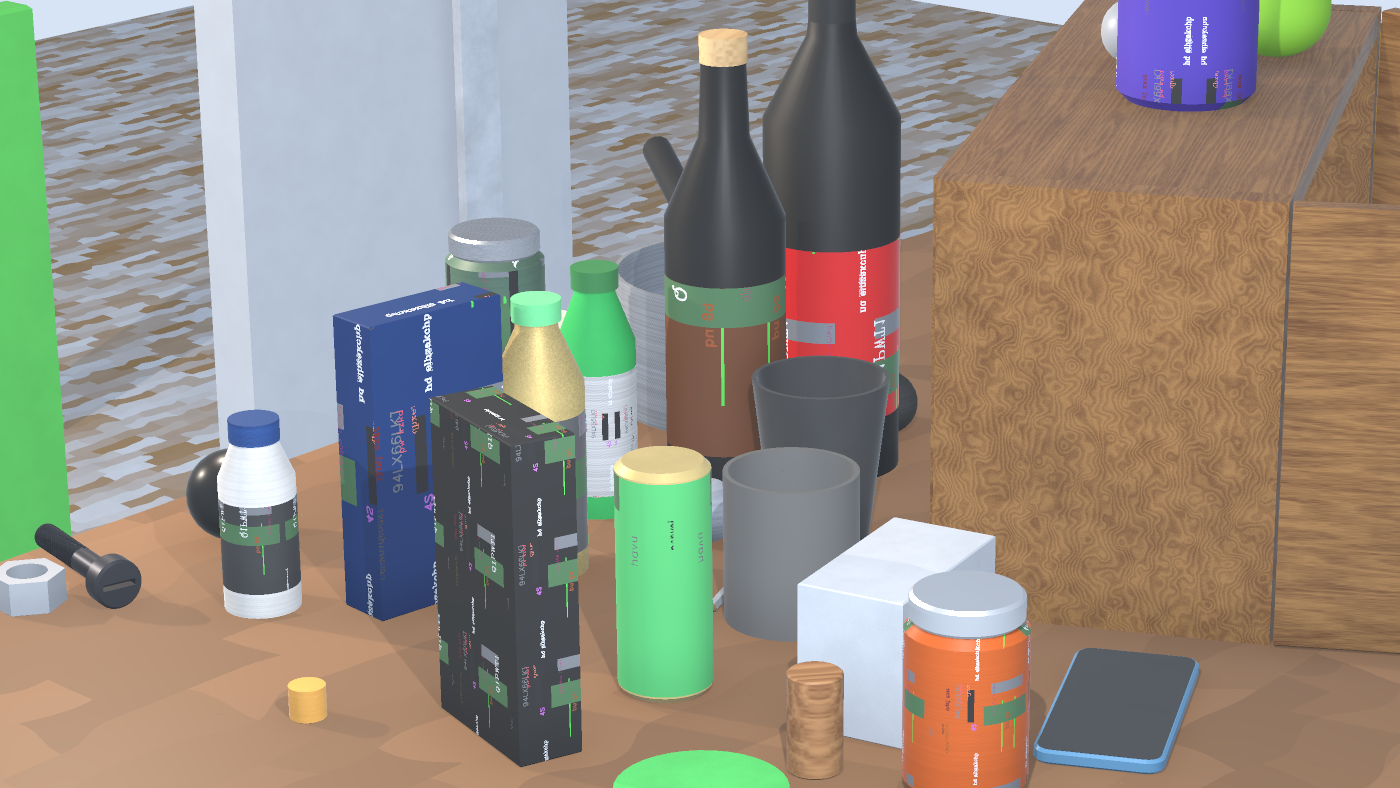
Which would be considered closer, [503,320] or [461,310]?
[461,310]

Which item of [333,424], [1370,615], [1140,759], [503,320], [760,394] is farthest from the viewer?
[333,424]

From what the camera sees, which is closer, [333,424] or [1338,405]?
[1338,405]

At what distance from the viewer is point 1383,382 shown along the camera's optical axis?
6.186 feet

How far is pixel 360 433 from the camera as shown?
197.3cm

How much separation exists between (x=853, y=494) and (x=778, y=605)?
7.6cm

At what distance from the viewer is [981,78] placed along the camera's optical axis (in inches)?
273.55

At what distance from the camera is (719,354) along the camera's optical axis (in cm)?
212.3

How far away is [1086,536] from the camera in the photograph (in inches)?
77.31

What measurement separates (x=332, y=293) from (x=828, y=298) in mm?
2265

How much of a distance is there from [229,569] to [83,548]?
107 millimetres

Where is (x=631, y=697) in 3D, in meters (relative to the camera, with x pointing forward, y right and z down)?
(1.894, -0.038, 0.167)

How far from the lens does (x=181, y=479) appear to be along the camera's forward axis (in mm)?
4756

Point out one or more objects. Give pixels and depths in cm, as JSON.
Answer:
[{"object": "jar", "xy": [966, 682], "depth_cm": 172.9}, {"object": "mug", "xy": [783, 531], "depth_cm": 194.5}]

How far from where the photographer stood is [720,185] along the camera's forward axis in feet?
6.891

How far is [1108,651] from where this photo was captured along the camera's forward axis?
1.927 meters

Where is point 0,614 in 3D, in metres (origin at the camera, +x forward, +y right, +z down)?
(2.018, -0.411, 0.130)
